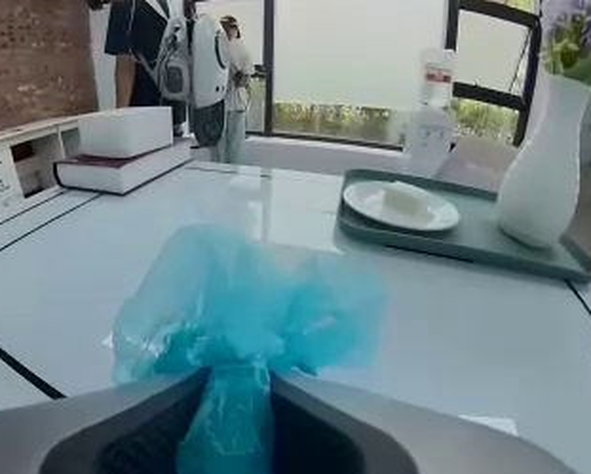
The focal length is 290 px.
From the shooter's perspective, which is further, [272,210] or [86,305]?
[272,210]

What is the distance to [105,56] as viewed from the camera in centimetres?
247.8

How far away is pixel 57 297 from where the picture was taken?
0.613 ft

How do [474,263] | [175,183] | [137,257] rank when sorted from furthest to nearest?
[175,183] > [474,263] > [137,257]

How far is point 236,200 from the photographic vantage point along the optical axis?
38.8 centimetres

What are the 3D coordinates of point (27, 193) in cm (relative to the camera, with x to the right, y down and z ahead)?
(-254.2, -43.3, 202.7)

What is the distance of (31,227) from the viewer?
270mm

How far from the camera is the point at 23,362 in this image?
5.14 inches

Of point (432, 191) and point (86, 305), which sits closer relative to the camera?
point (86, 305)

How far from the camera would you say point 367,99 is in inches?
108.01

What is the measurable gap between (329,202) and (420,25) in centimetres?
295.8

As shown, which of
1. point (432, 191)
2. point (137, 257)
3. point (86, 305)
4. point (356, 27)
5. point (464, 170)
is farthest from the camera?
point (356, 27)

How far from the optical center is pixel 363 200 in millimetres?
391

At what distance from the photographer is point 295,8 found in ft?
7.86

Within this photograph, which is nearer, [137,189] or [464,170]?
[137,189]

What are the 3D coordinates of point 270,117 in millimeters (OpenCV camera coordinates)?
(-234, -1267, 2919)

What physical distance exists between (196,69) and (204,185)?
93.3cm

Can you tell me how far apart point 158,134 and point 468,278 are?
480 millimetres

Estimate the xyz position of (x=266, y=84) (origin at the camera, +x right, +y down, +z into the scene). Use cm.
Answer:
(-25.1, -155.6, 274.7)

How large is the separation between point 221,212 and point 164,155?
0.670 feet

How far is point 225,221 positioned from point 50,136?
275.7 cm

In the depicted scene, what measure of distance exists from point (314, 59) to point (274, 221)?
285.8 cm

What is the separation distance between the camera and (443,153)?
2.24 m
